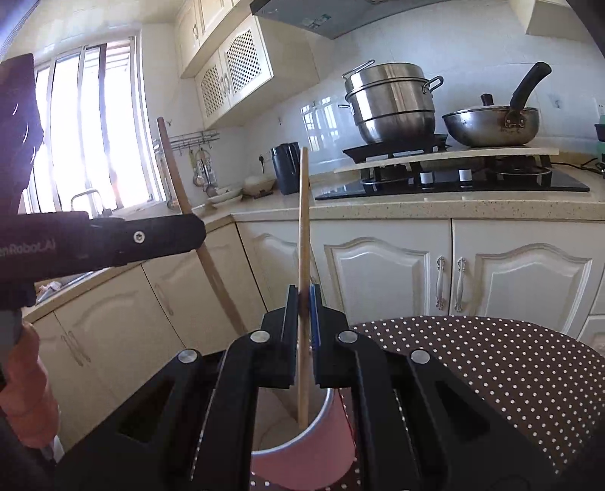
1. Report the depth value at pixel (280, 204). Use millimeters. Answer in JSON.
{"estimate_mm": 817}
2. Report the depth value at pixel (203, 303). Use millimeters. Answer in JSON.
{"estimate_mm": 857}
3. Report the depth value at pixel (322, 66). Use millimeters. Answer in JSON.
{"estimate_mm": 994}
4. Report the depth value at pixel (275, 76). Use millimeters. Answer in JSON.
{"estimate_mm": 850}
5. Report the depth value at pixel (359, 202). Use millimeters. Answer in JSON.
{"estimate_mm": 542}
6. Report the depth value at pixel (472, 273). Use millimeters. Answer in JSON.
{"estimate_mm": 390}
